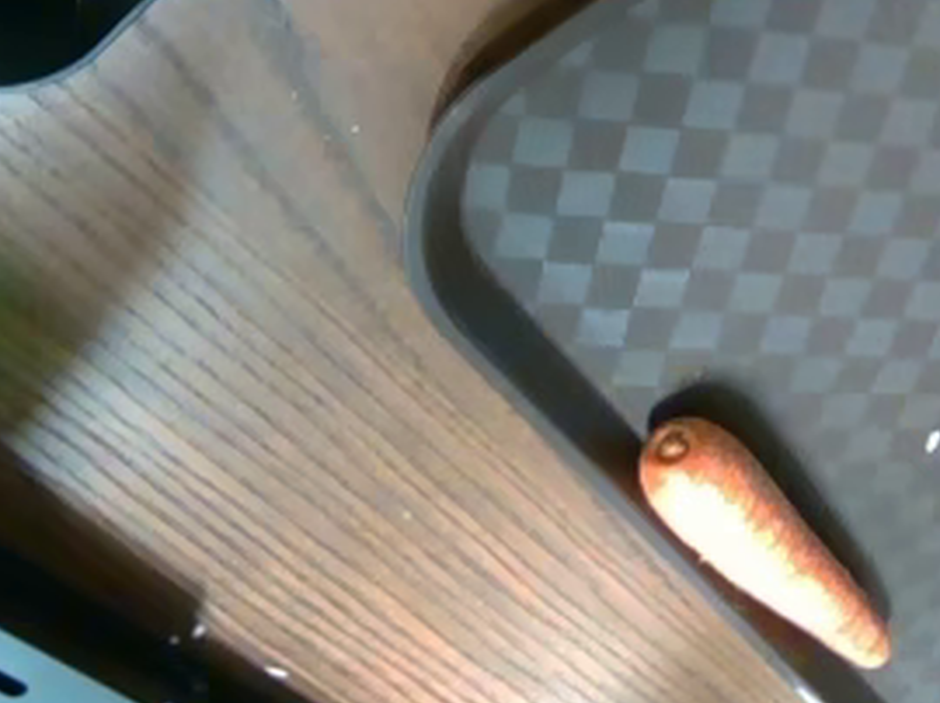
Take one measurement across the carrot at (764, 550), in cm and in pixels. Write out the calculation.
Real size ≈ 2.5 cm
Endpoints: (731, 583), (798, 517)
Size in pixels = sqrt((798 - 731)^2 + (583 - 517)^2) = 94 px
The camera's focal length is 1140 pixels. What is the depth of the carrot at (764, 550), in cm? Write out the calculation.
Distance from the camera = focal length * real size / size in pixels = 1140 * 2.5 / 94 = 30.3 cm
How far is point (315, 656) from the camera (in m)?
0.329
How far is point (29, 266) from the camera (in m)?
0.249
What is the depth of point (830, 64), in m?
0.257
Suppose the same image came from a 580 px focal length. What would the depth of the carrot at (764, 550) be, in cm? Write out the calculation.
Distance from the camera = focal length * real size / size in pixels = 580 * 2.5 / 94 = 15.4 cm
